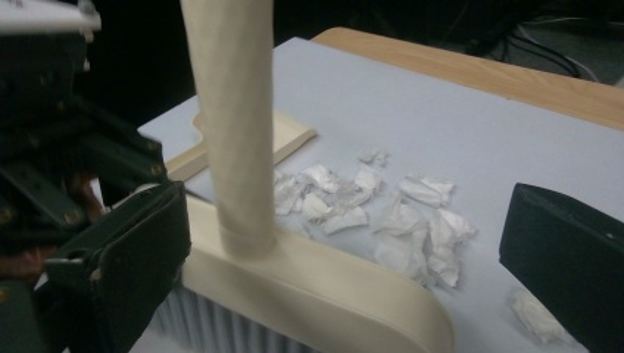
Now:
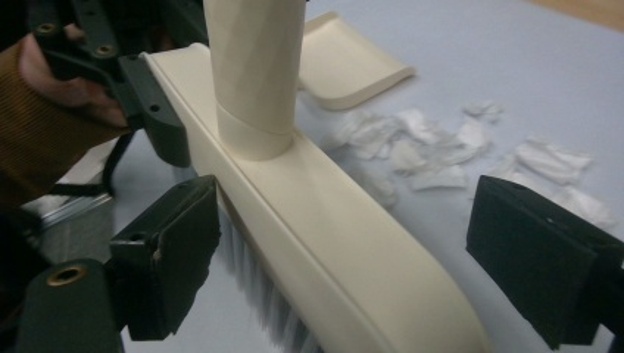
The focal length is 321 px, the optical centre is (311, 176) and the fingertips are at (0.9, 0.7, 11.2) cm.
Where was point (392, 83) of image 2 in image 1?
[298, 145]
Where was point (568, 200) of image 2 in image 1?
[440, 220]
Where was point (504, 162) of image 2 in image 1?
[392, 197]
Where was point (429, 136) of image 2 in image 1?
[331, 185]
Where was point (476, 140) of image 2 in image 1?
[370, 183]
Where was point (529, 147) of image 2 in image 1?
[408, 182]
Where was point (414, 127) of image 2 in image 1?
[319, 180]
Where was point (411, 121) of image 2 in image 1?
[316, 175]
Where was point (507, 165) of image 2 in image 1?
[393, 200]
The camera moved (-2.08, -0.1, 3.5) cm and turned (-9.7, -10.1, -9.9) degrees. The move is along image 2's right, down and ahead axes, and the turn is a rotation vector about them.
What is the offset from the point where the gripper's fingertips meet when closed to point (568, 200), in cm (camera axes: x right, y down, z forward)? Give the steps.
In image 1: (440, 220)
Lens distortion: small
Corrected for the turn = (440, 220) rotated by (9.7, 10.1, 9.9) degrees = (503, 195)
Shift in x = 503 − 568 = -65 px
Pixels from centre = 503 − 311 = 192 px
Depth = (focal length × move right − pixels from centre × move ahead) / shift = (321 × (-2.08) − 192 × 3.5) / (-65) = (-667.68 − 672) / (-65) = -1339.68 / (-65) = 20.6 cm
Right of the camera ≈ 16.7 cm
Down from the camera ≈ 1.6 cm
Offset = (right, down, depth) − fingertips = (16.7, 1.6, 20.6) − (0.9, 0.7, 11.2) = (15.8, 0.9, 9.4) cm
Between the fingers? no
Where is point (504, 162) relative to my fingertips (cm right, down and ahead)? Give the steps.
In image 1: (392, 197)
Lens distortion: small
Corrected for the turn = (392, 197) rotated by (9.7, 10.1, 9.9) degrees = (455, 162)
Shift in x = 455 − 504 = -49 px
Pixels from centre = 455 − 311 = 144 px
Depth = (focal length × move right − pixels from centre × move ahead) / shift = (321 × (-2.08) − 144 × 3.5) / (-49) = (-667.68 − 504) / (-49) = -1171.68 / (-49) = 23.9 cm
Right of the camera = (x − centre x) × depth / focal length = (504 − 311) × 23.9 / 321 = 14.4 cm
Down from the camera = (y − centre y) × depth / focal length = (162 − 176) × 23.9 / 321 = -1.0 cm
Offset = (right, down, depth) − fingertips = (14.4, -1.0, 23.9) − (0.9, 0.7, 11.2) = (13.5, -1.7, 12.7) cm
Between the fingers? no
